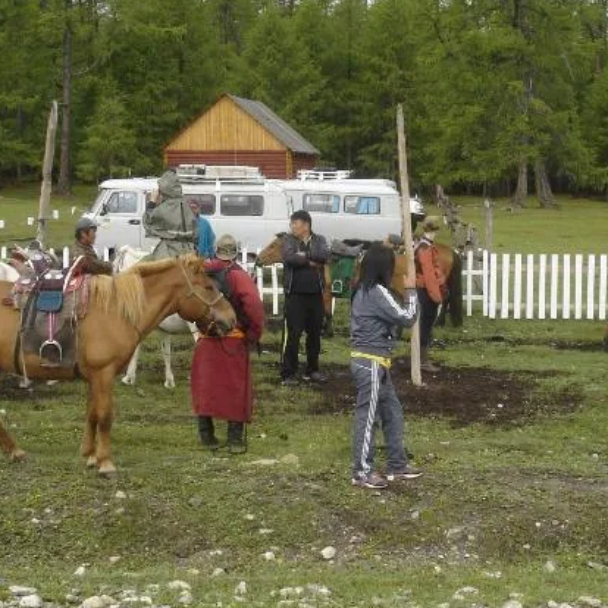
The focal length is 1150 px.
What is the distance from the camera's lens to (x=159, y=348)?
17.1 meters

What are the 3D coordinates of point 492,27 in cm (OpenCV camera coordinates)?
(892, -1308, 5377)

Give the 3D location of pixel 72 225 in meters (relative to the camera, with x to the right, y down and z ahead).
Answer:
(-8.05, -2.74, 40.01)

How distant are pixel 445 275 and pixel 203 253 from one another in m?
4.26

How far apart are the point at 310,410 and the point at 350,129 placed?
5079 centimetres

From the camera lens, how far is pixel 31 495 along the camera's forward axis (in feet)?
28.7

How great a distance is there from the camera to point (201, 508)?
27.6 feet

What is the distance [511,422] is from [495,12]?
147 ft

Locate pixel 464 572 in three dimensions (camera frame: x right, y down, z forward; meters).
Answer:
(1.05, 1.75, 7.51)

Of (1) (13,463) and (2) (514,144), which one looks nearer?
(1) (13,463)

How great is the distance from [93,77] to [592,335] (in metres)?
43.4

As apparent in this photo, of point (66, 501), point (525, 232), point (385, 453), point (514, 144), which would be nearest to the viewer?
point (66, 501)

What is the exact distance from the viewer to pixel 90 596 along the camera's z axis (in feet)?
22.7

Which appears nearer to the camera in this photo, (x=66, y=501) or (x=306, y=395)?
(x=66, y=501)

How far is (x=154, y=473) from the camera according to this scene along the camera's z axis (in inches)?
371

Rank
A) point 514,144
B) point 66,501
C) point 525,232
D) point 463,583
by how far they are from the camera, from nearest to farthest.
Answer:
point 463,583 < point 66,501 < point 525,232 < point 514,144

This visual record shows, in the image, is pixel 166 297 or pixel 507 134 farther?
pixel 507 134

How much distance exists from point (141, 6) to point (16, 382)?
45549 mm

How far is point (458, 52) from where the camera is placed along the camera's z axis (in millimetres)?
54168

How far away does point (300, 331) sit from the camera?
1472 cm

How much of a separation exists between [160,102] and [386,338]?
5062cm

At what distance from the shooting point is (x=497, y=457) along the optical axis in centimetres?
1055

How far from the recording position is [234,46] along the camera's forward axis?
221 feet
